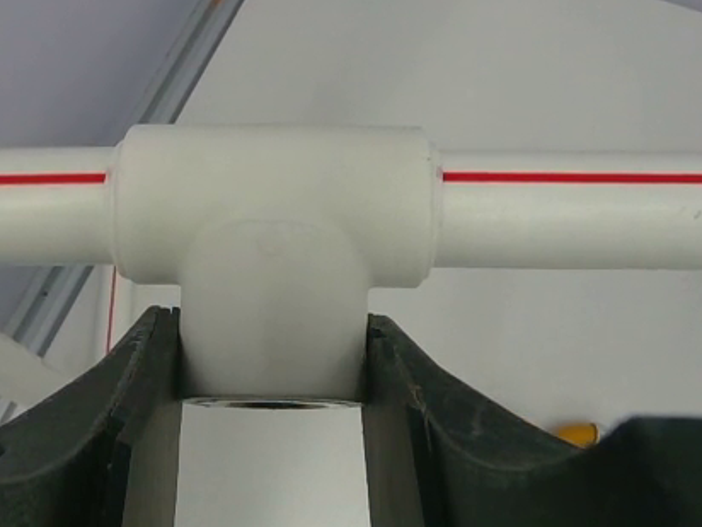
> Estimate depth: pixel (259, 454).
19.0 inches
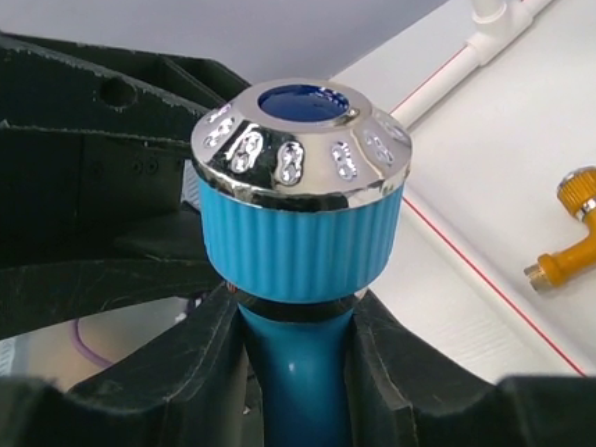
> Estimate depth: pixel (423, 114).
22.7 inches
